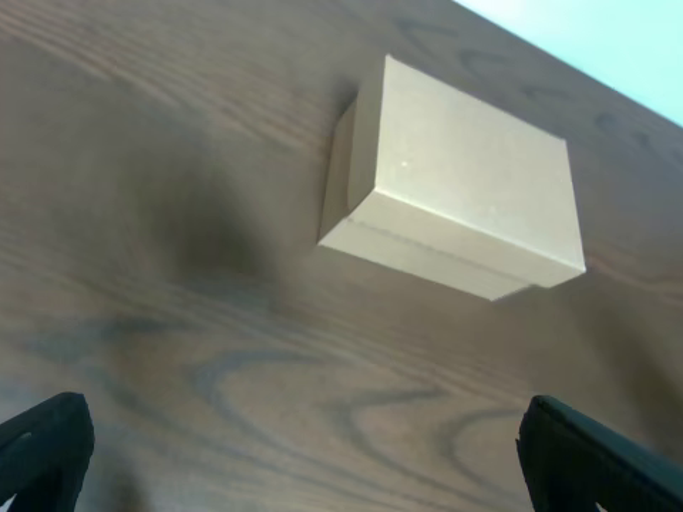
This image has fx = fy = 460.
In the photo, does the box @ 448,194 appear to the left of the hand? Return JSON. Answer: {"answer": false}
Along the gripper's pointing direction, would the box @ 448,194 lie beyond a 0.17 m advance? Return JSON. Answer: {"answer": true}
